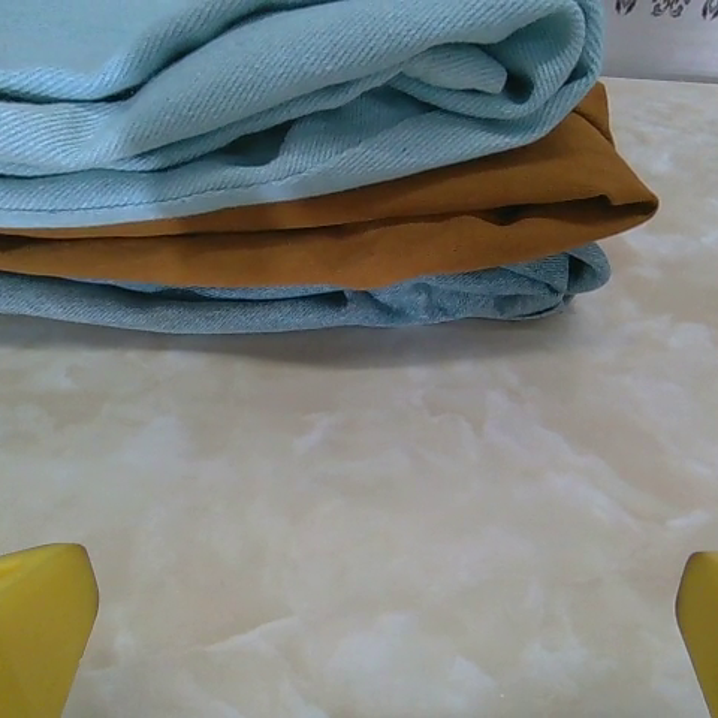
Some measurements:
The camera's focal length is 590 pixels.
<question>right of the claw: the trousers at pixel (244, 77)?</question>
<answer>Nope</answer>
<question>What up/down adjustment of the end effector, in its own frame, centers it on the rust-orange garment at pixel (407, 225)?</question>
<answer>It's 34 mm up in the gripper's frame.</answer>
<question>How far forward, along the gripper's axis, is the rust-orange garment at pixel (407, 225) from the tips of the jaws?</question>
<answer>Still 96 mm.</answer>
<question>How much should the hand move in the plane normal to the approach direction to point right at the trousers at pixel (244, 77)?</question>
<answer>Move 34 mm left and 72 mm up.</answer>
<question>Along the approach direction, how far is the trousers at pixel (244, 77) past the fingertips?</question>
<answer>Close to 84 mm.</answer>
